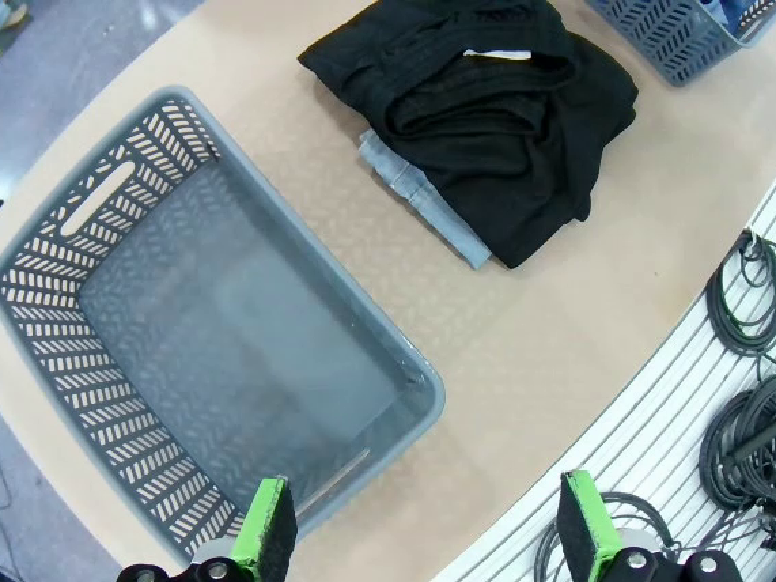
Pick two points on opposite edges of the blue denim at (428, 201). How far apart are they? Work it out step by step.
Physical size ≈ 15.5 cm
Edge pixels: (360, 136), (487, 257)
Apparent size = sqrt((487 - 360)^2 + (257 - 136)^2) = 175 px
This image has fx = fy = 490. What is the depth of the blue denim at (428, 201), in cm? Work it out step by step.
Depth = focal length * physical size / apparent size = 490 * 15.5 / 175 = 43.4 cm
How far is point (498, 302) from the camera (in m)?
0.44
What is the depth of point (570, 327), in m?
0.44
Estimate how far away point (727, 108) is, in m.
0.47
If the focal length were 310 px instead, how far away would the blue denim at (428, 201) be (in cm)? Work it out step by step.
Depth = focal length * physical size / apparent size = 310 * 15.5 / 175 = 27.5 cm
